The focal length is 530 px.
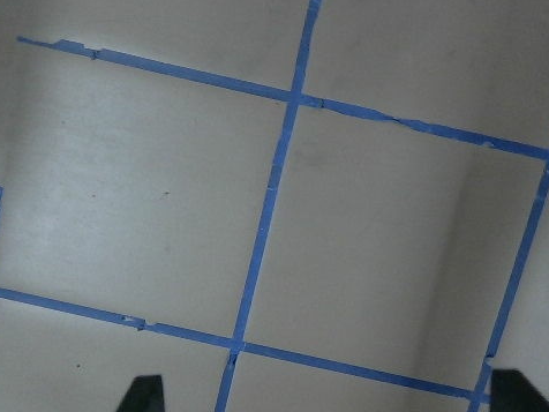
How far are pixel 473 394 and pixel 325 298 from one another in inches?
6.78

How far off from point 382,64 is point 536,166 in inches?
6.58

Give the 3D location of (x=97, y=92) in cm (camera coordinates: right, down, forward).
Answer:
(-15.8, -10.1, 47.6)

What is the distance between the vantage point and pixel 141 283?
50.8 cm

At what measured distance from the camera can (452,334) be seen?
19.85 inches

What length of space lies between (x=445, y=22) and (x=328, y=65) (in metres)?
0.11

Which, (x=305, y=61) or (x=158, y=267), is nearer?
(x=305, y=61)

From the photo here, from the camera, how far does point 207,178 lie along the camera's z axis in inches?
19.14

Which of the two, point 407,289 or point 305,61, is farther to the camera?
point 407,289

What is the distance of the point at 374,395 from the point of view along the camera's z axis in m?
0.52

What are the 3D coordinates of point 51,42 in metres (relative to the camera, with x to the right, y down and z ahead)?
(-0.196, -0.144, 0.469)

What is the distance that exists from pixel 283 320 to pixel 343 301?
5.9 centimetres

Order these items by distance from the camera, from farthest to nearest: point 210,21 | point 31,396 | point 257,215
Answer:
point 31,396 > point 257,215 > point 210,21

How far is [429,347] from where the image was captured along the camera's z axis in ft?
1.67

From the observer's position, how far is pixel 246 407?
0.53 meters

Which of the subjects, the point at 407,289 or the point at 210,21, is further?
the point at 407,289

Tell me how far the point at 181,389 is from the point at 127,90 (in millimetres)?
288

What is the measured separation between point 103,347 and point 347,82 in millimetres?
340

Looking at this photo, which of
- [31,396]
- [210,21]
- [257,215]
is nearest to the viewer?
[210,21]

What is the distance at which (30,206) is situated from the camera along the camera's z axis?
1.635 feet

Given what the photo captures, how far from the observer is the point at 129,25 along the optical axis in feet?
1.52

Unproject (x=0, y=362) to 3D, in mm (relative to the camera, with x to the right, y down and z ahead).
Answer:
(-266, 152, 529)

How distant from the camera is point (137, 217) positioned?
496mm
